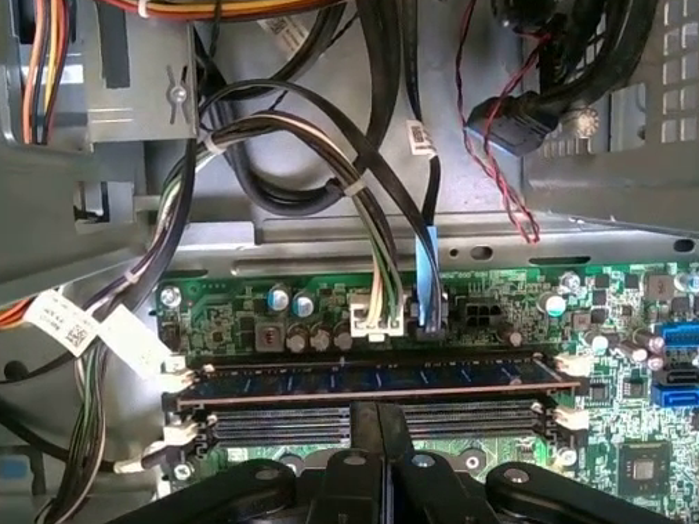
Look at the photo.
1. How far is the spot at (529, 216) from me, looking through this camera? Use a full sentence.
Along the camera's viewing axis, the spot at (529, 216) is 23 cm out.
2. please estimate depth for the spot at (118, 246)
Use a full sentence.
Along the camera's viewing axis, the spot at (118, 246) is 17 cm out.
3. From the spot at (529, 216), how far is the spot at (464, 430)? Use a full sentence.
The segment joining the spot at (529, 216) and the spot at (464, 430) has a length of 9 cm.
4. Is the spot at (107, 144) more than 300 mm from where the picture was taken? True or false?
false
